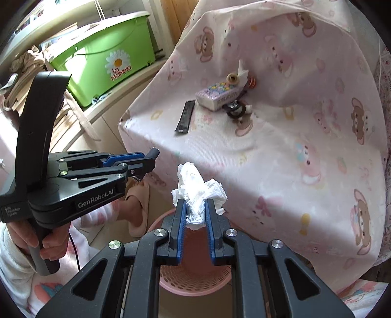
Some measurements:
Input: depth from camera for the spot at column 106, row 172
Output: 11.5 centimeters
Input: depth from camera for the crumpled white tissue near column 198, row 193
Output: 12.5 centimeters
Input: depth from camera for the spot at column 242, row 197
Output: 17.5 centimeters
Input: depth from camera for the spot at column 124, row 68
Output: 46.1 centimeters
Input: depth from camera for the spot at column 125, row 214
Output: 50.6 centimeters
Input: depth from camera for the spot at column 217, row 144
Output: 21.5 centimeters
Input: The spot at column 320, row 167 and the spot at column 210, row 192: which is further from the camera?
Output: The spot at column 320, row 167
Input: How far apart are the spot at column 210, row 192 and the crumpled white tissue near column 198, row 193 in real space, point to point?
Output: 1.1 centimeters
